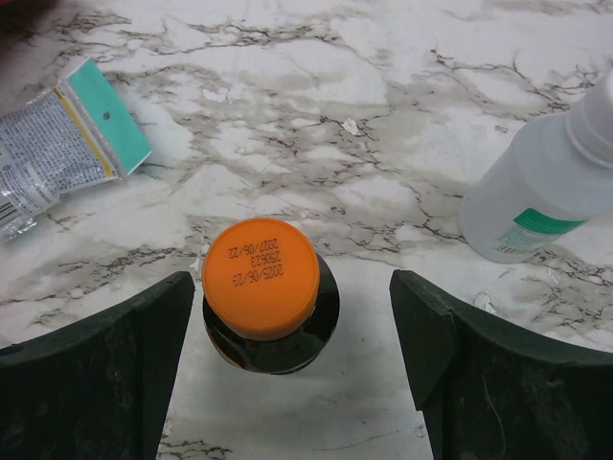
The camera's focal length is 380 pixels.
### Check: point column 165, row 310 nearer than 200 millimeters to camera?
yep

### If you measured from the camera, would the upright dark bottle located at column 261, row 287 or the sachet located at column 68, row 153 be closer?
That's the upright dark bottle.

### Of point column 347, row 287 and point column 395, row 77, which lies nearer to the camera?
Going with point column 347, row 287.

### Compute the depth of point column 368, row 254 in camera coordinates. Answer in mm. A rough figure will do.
196 millimeters.

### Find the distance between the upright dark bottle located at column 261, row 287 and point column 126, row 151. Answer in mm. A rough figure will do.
I'd say 154 millimeters.

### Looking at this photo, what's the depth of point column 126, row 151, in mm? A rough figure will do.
It's about 203 millimeters away.

